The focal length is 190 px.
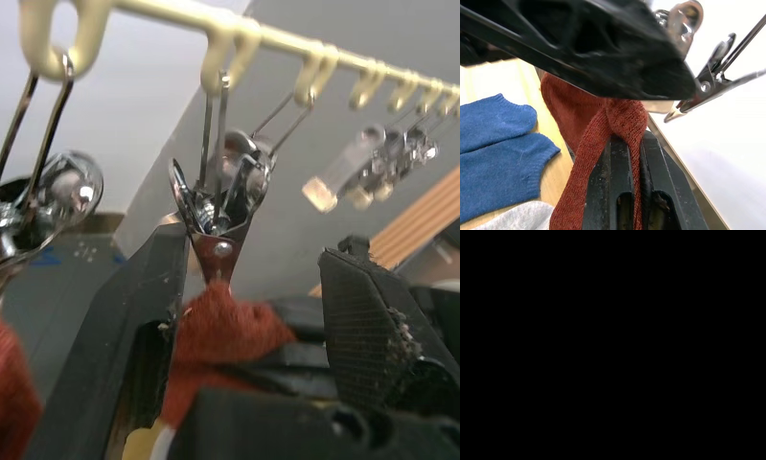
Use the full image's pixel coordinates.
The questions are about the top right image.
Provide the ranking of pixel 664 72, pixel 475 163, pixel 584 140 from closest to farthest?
pixel 664 72 → pixel 584 140 → pixel 475 163

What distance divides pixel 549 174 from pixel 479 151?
0.096 meters

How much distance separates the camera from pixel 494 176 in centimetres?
23.3

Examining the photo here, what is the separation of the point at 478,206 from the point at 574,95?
187 millimetres

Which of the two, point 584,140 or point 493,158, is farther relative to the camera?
point 493,158

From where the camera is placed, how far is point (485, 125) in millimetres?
280

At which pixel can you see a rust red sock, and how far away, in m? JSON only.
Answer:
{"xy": [603, 128], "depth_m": 0.091}

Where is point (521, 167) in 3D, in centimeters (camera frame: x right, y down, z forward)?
(-12.5, 7.2, 25.1)

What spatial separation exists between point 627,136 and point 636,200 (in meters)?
0.023

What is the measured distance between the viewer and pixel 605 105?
87 millimetres

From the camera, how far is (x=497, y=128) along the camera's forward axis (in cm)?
28.0

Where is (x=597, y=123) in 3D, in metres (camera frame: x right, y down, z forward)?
(-0.008, 0.005, 0.094)

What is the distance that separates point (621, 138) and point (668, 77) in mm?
31

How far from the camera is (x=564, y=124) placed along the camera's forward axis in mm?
140

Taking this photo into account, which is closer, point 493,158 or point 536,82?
point 493,158

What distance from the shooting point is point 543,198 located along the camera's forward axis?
0.234 meters

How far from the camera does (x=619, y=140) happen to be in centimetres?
7.7

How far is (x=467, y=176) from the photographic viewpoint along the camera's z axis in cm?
22.3
